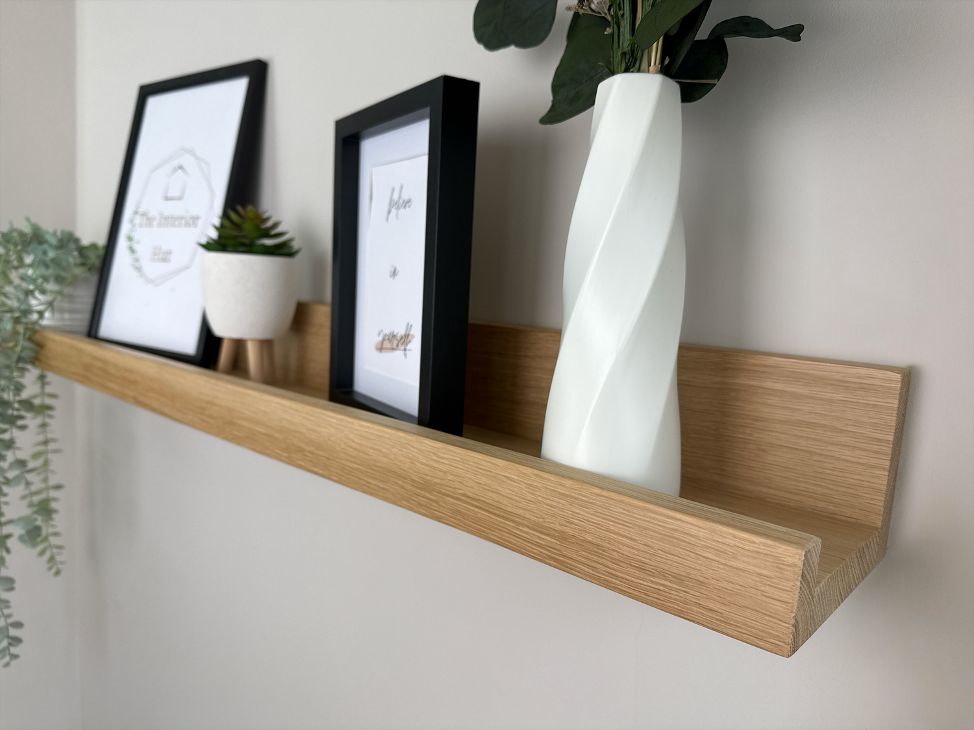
I wonder which is bigger, the white print in frame seen at (395, 268) or the large black picture frame seen at (437, 251).

The large black picture frame

which one is more distant the white ceramic vase seen at (623, 295) or the white print in frame seen at (395, 268)

The white print in frame

How long is the framed white print seen at (405, 254) in actual size? Roughly is fine.

0.24 m

